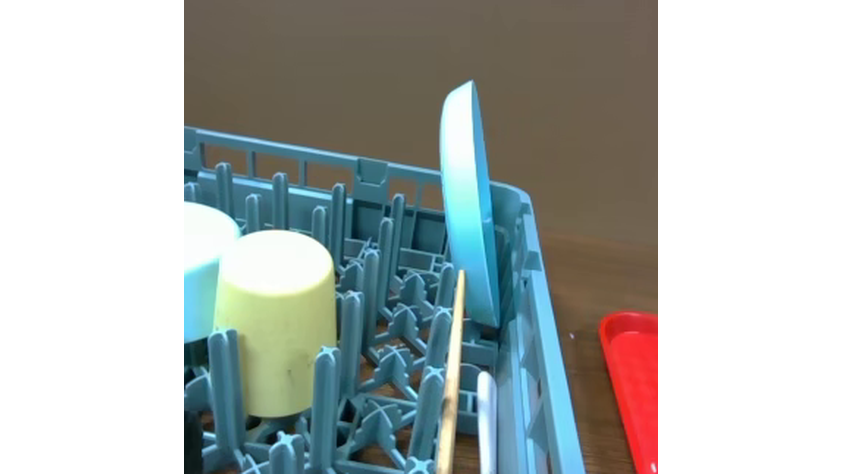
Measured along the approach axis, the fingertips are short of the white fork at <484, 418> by 0.152 m.
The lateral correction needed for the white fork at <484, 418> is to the right.
